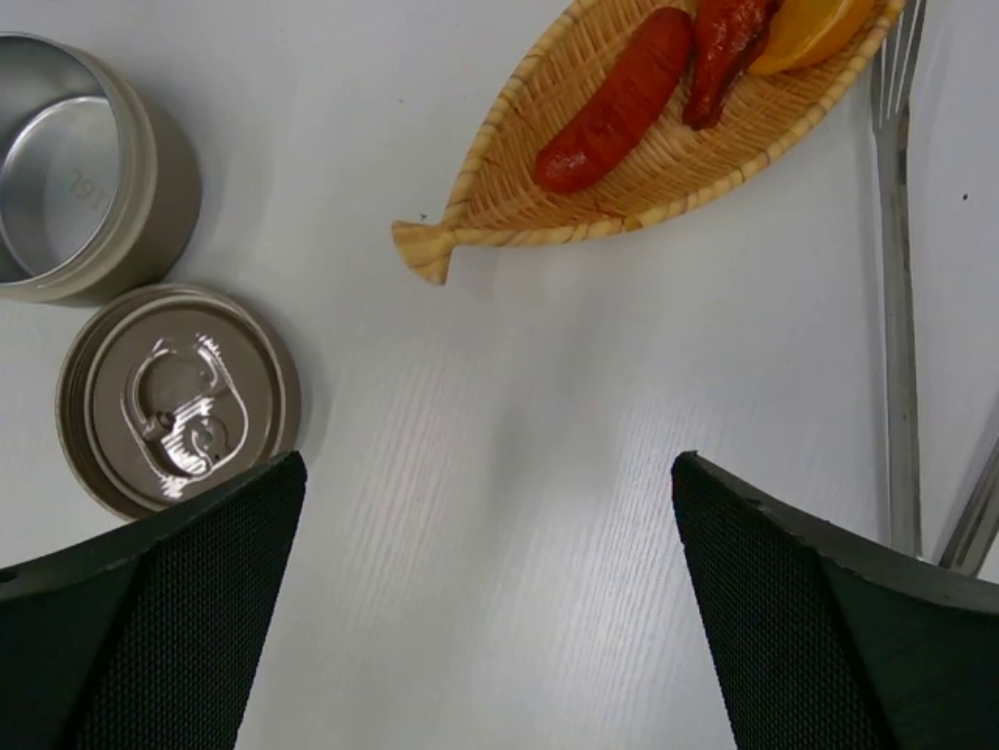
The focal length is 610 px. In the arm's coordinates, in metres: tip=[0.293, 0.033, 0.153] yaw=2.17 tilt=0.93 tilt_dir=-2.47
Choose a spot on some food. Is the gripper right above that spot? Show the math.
Food: at (617, 102)
Going straight down, the gripper lands at: (513, 440)
Error right in the picture ≈ 0.044 m
Error up in the picture ≈ 0.143 m
Picture right, in the arm's axes = (cos(yaw), sin(yaw)) = (cos(2.17), sin(2.17)) = (-0.564, 0.826)
Picture up, in the arm's axes = (-sin(yaw), cos(yaw)) = (-0.826, -0.564)
Move = error right * picture right + error up * picture up = 0.044 * (-0.564, 0.826) + 0.143 * (-0.826, -0.564) = (-0.143, -0.044) m
New position = tip + move = (0.293, 0.033) + (-0.143, -0.044) = (0.150, -0.011) m
Distance to move = sqrt((-0.143)^2 + (-0.044)^2) = 0.150 m
Lined up (within 0.02 m)? 0.150 >= 0.02, so no
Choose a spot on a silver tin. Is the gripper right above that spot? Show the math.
Silver tin: at (71, 164)
Going straight down, the gripper lands at: (513, 440)
Error right in the picture ≈ -0.226 m
Error up in the picture ≈ 0.137 m
Picture right, in the arm's axes = (cos(yaw), sin(yaw)) = (cos(2.17), sin(2.17)) = (-0.564, 0.826)
Picture up, in the arm's axes = (-sin(yaw), cos(yaw)) = (-0.826, -0.564)
Move = error right * picture right + error up * picture up = -0.226 * (-0.564, 0.826) + 0.137 * (-0.826, -0.564) = (0.014, -0.264) m
New position = tip + move = (0.293, 0.033) + (0.014, -0.264) = (0.307, -0.231) m
Distance to move = sqrt(0.014^2 + (-0.264)^2) = 0.264 m
Lined up (within 0.02 m)? 0.264 >= 0.02, so no
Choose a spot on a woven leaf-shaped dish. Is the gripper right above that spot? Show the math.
Woven leaf-shaped dish: at (625, 174)
Going straight down, the gripper lands at: (513, 440)
Error right in the picture ≈ 0.051 m
Error up in the picture ≈ 0.120 m
Picture right, in the arm's axes = (cos(yaw), sin(yaw)) = (cos(2.17), sin(2.17)) = (-0.564, 0.826)
Picture up, in the arm's axes = (-sin(yaw), cos(yaw)) = (-0.826, -0.564)
Move = error right * picture right + error up * picture up = 0.051 * (-0.564, 0.826) + 0.120 * (-0.826, -0.564) = (-0.128, -0.026) m
New position = tip + move = (0.293, 0.033) + (-0.128, -0.026) = (0.165, 0.007) m
Distance to move = sqrt((-0.128)^2 + (-0.026)^2) = 0.131 m
Lined up (within 0.02 m)? 0.131 >= 0.02, so no
